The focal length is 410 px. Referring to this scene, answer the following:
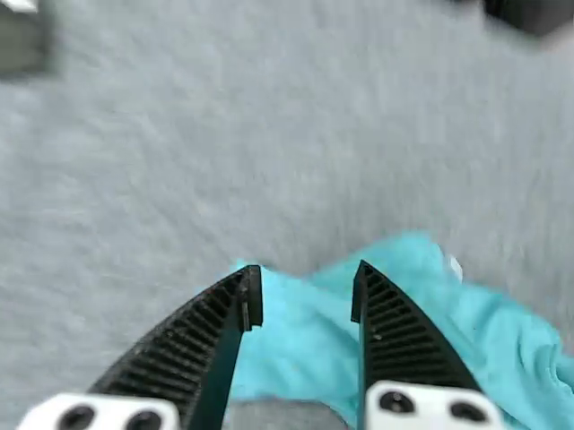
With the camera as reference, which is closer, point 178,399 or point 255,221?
point 178,399

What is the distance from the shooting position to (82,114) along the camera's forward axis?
0.854 feet

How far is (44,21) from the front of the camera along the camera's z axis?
0.270 metres

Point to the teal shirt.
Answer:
[430,313]

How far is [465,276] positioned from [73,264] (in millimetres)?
260

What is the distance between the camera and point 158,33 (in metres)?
0.285

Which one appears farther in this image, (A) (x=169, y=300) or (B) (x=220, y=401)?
(A) (x=169, y=300)

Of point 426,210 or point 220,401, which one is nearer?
point 220,401

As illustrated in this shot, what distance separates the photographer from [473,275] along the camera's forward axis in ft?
0.968

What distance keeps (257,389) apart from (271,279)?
66 mm

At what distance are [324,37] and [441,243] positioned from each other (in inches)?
6.95

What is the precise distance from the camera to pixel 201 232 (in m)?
0.260

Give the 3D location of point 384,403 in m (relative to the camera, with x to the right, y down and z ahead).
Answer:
(0.020, 0.035, 0.074)

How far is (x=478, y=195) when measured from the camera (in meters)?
0.309

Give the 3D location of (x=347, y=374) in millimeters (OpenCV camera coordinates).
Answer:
(46, 104, 260)

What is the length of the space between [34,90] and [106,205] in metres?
0.088

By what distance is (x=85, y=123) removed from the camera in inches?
10.21

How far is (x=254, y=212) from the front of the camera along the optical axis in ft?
0.882
